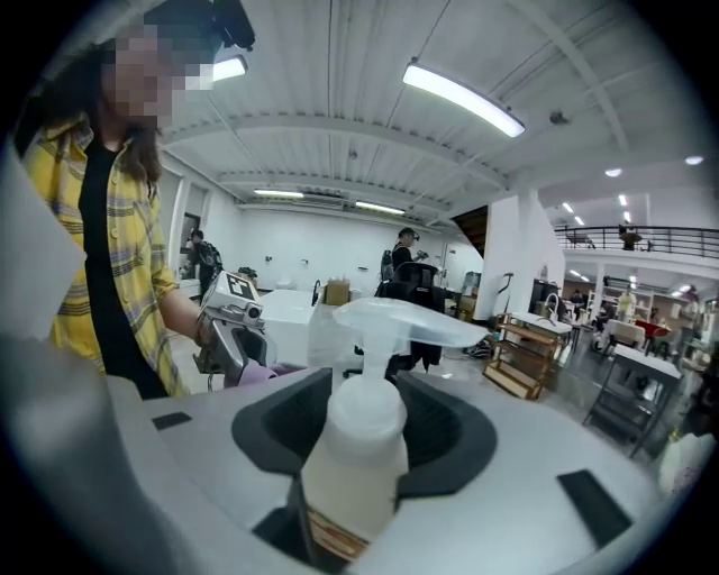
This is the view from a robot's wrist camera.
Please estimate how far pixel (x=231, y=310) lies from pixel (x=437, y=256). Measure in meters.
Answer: Approximately 5.774 meters.
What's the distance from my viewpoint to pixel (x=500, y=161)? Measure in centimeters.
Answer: 175.9 centimeters or so.
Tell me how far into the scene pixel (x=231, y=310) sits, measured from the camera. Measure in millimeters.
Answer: 206 millimeters.
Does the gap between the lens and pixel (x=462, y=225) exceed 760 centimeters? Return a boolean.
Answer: False
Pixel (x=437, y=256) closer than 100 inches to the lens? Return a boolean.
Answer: False
